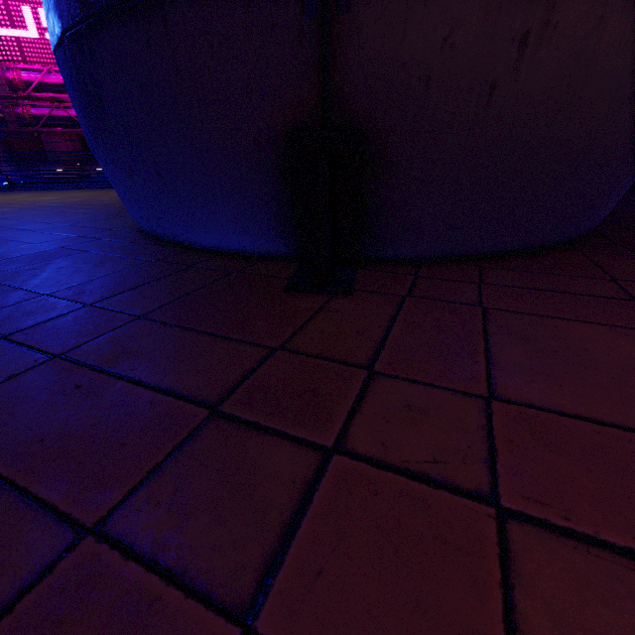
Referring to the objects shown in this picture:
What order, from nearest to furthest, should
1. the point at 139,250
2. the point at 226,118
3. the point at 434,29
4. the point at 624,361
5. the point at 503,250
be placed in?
the point at 624,361
the point at 434,29
the point at 226,118
the point at 503,250
the point at 139,250

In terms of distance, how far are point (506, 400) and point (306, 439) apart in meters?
0.74

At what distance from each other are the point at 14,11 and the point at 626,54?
4289 centimetres

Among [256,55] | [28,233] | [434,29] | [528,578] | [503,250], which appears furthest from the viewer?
[28,233]

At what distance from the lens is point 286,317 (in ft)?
5.80

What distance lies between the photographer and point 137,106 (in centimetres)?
239

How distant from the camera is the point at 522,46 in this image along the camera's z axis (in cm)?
185

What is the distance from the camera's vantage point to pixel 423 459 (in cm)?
92

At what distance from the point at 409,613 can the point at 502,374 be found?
37.4 inches

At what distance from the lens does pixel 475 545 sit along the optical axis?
715 millimetres

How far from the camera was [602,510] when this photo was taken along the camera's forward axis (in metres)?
0.78

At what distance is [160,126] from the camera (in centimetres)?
239

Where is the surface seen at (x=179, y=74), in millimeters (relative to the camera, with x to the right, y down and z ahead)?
(-929, -1628, 2131)

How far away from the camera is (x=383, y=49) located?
1.82 m

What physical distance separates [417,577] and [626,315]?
196cm

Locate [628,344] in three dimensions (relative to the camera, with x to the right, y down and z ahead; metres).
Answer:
(1.46, 0.13, 1.49)

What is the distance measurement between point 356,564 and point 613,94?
3151 mm

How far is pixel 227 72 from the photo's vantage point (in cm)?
201

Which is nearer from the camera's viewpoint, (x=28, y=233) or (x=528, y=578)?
(x=528, y=578)

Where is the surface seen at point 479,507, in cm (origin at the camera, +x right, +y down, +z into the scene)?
(40, 47, 79)

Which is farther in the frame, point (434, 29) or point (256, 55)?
point (256, 55)

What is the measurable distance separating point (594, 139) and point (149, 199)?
371 cm

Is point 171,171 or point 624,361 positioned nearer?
point 624,361
